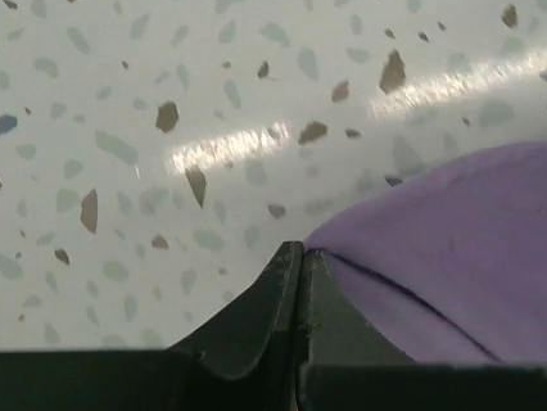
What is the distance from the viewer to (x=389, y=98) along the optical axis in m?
0.285

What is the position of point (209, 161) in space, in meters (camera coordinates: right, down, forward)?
(-0.038, -0.028, 0.314)

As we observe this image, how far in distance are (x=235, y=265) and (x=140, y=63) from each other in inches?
5.43

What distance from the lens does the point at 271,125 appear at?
11.90 inches

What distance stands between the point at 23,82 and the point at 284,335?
31.2 centimetres

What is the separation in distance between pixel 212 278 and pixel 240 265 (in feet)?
0.066

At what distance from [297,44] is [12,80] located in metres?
0.186

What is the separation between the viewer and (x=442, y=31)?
0.895ft

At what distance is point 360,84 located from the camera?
0.287m

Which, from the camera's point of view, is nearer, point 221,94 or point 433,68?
point 433,68

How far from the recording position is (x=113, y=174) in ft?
1.077

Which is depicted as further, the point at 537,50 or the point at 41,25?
the point at 41,25

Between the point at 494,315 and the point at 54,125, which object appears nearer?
the point at 494,315

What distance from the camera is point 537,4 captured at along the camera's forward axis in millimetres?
260

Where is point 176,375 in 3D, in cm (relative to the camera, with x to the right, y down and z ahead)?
(-0.7, 1.2, 3.8)

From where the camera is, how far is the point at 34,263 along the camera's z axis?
34.9cm

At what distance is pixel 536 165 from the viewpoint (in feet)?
0.745

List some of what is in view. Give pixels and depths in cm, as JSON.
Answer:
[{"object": "purple cloth", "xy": [529, 245], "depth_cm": 23.1}]
